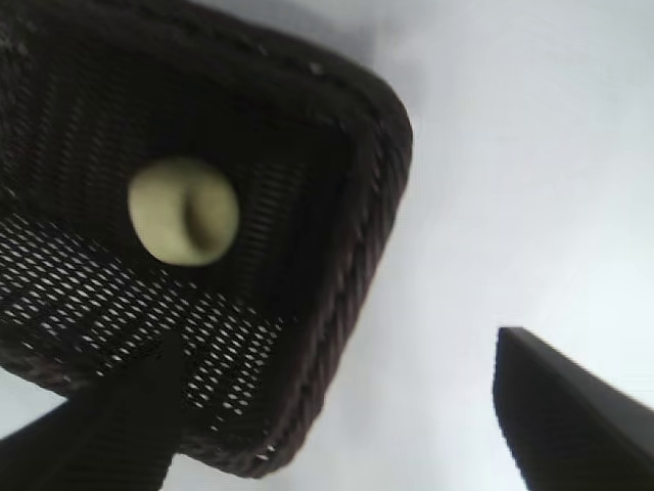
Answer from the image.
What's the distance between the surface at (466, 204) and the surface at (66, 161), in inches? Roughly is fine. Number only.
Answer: 10
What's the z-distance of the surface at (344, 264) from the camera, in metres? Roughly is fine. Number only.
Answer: 0.22
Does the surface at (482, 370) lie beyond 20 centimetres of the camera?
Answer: Yes
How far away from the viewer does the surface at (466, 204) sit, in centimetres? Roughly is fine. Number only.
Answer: 31
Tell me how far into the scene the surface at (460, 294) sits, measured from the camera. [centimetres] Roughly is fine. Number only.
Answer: 31
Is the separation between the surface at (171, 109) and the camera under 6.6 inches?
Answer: No
